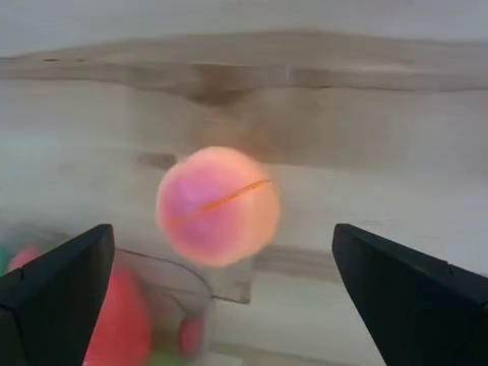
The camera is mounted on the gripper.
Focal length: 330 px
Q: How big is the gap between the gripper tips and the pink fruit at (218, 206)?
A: 0.02 m
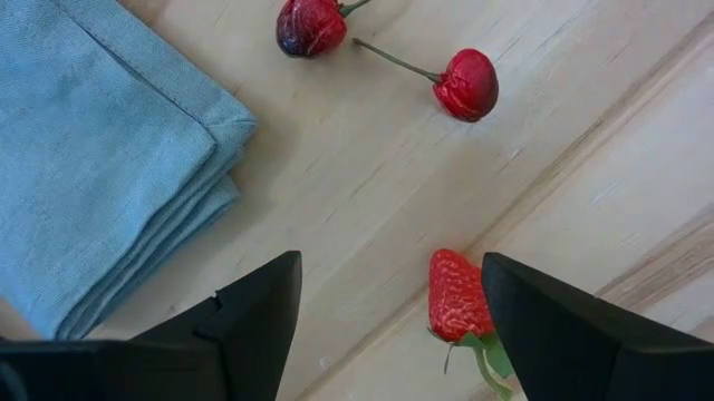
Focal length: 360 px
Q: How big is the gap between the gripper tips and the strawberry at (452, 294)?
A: 0.03 m
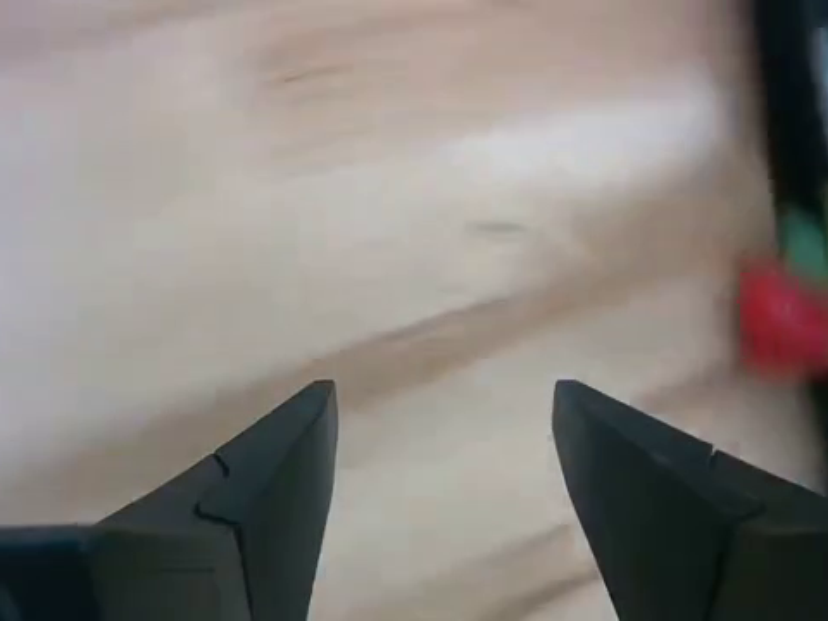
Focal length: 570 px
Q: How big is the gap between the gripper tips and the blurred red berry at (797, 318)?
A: 0.13 m
